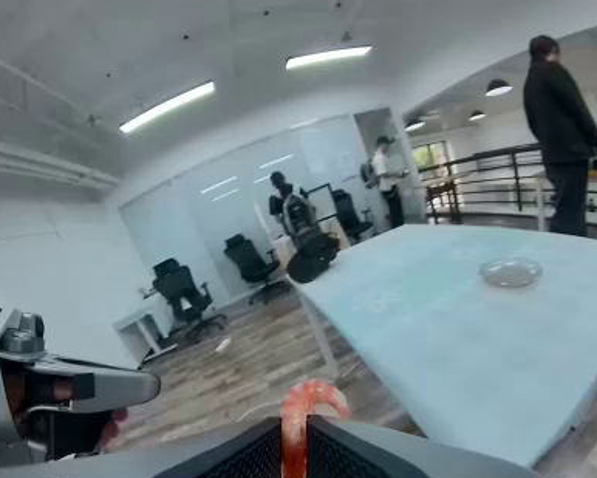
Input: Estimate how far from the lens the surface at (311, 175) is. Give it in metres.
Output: roughly 4.10 m
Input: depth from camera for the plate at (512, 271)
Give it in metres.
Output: roughly 0.48 m
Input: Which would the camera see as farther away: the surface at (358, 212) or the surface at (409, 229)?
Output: the surface at (358, 212)
